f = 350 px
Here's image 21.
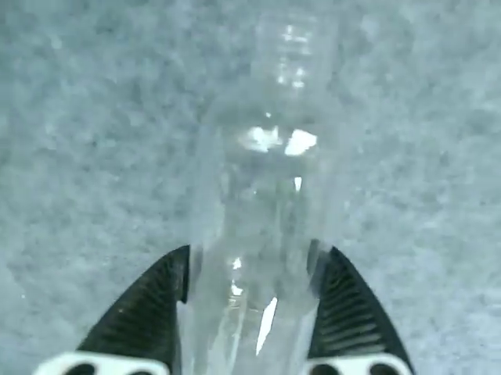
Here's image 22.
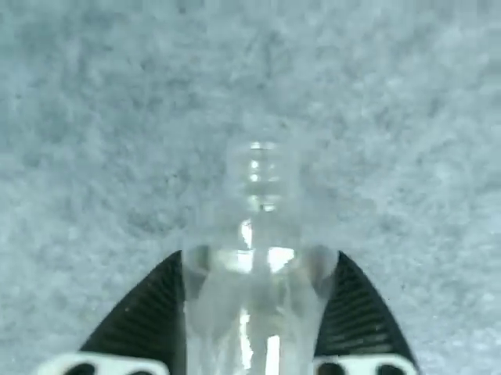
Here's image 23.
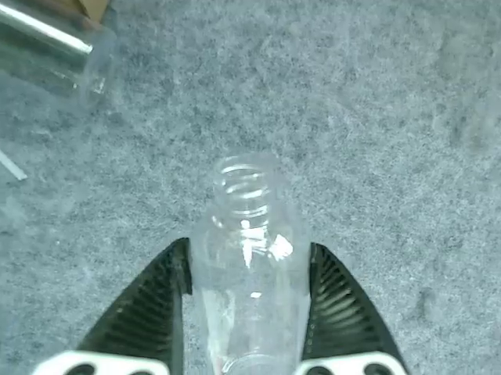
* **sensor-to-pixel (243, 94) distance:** 19.4 cm
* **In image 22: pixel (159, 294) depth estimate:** 9.8 cm
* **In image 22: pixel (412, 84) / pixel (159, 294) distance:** 8.8 cm
